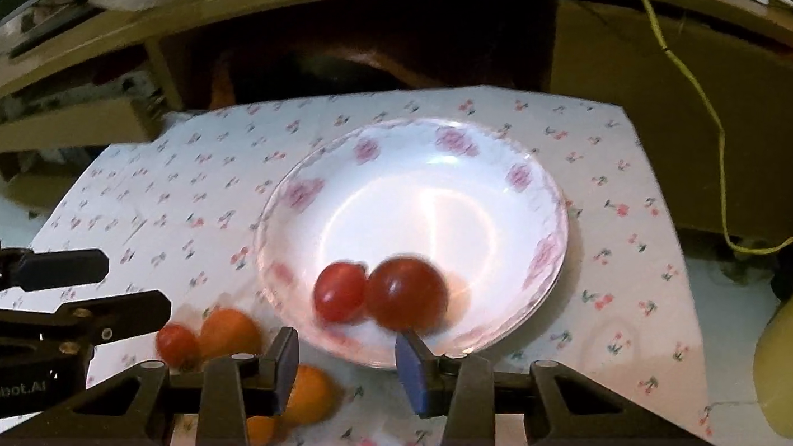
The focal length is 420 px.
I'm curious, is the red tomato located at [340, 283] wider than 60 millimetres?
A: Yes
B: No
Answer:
B
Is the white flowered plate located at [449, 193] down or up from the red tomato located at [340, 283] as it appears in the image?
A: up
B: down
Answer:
A
